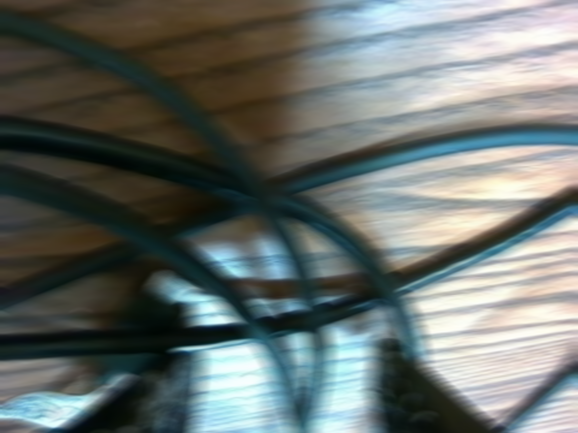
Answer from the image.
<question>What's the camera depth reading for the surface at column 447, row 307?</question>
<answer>4.0 inches</answer>
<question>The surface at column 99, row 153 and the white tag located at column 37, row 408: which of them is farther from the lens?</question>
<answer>the white tag located at column 37, row 408</answer>
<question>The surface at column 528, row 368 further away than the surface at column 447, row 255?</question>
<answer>yep</answer>
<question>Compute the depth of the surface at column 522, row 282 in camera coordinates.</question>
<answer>4.0 inches</answer>
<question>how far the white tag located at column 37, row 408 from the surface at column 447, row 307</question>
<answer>4.1 inches</answer>
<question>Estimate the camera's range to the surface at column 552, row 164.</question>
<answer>3.4 inches</answer>
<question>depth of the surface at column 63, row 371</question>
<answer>3.6 inches</answer>
